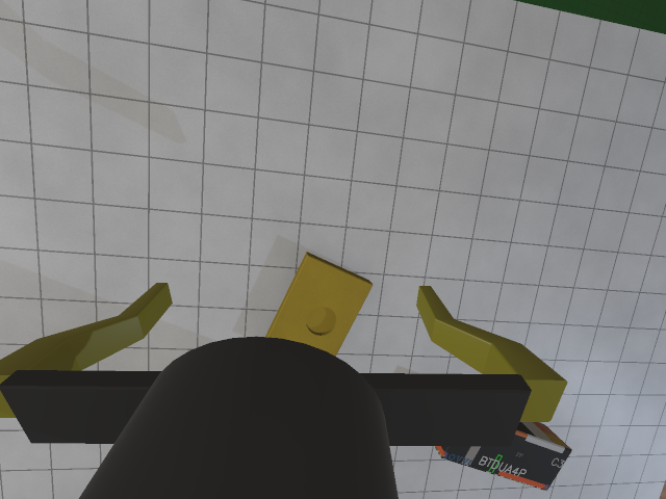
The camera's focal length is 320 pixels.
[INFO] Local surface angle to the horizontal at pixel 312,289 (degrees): 0
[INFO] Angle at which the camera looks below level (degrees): 76
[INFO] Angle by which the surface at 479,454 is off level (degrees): 0
